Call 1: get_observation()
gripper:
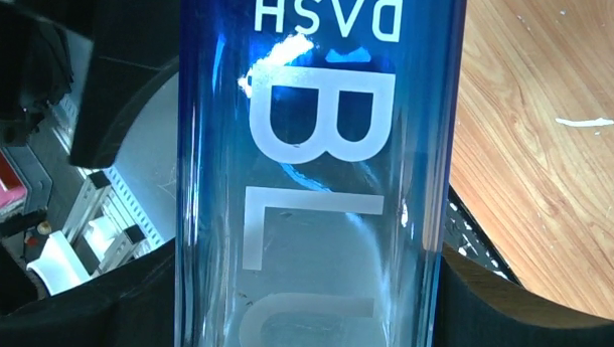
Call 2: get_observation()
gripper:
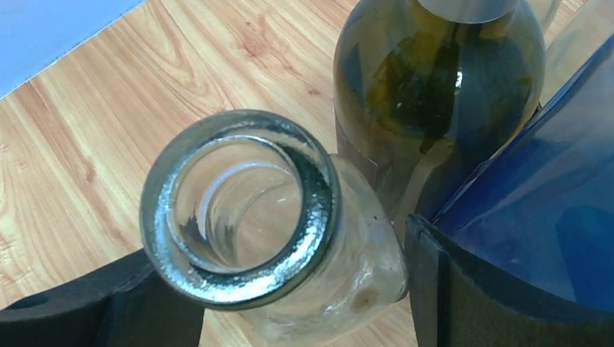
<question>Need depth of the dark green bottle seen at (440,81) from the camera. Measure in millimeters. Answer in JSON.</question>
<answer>{"answer_mm": 125}</answer>
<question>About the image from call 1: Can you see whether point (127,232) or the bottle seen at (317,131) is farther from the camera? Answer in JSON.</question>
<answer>{"answer": "point (127,232)"}</answer>
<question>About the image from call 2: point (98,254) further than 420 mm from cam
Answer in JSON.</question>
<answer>{"answer": false}</answer>
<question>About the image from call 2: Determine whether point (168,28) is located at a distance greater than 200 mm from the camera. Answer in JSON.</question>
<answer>{"answer": true}</answer>
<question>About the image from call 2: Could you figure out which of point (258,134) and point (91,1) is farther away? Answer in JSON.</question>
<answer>{"answer": "point (91,1)"}</answer>
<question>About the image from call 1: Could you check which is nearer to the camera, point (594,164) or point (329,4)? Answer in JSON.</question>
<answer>{"answer": "point (329,4)"}</answer>
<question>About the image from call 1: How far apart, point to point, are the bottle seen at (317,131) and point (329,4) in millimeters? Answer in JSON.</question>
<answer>{"answer_mm": 24}</answer>
